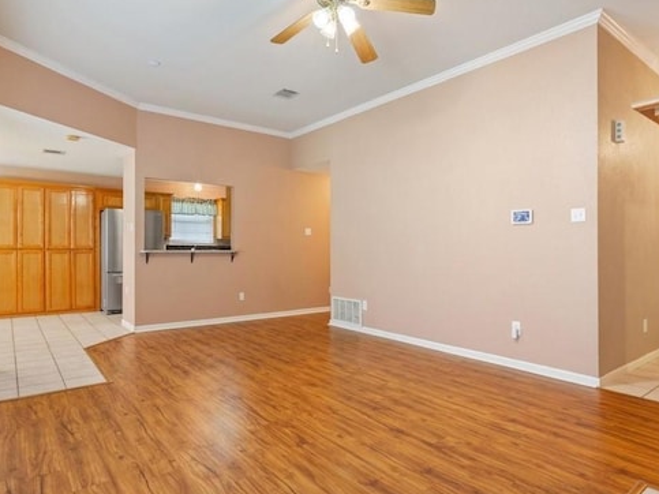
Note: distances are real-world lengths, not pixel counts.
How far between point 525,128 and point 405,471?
9.73 feet

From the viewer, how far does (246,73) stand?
432cm

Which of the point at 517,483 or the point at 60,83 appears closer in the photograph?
the point at 517,483

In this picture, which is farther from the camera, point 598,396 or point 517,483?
point 598,396

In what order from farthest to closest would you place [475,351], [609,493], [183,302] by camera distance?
[183,302], [475,351], [609,493]

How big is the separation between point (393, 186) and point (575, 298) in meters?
2.33

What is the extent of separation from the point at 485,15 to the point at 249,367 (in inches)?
138

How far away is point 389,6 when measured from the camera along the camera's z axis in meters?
2.54

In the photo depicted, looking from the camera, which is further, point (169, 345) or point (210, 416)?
point (169, 345)

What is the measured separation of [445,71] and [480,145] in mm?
885

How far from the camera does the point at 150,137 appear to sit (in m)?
5.52

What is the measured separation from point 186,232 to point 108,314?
81.1 inches

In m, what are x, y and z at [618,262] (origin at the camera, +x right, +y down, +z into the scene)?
(2.36, 0.13, 3.37)

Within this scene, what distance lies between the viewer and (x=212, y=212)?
645 cm

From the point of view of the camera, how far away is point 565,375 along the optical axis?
3352mm

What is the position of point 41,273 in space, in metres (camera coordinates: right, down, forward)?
(-4.65, 0.42, 7.01)

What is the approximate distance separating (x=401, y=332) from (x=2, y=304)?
6.23 metres

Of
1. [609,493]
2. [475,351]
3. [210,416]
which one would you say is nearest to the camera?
[609,493]

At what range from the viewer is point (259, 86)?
15.4 ft

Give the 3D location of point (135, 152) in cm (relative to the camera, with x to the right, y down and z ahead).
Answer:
(-246, -121, 544)

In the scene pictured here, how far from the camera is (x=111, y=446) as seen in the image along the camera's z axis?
2.37 m

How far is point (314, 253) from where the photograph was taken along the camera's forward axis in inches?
276

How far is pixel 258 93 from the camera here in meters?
4.92
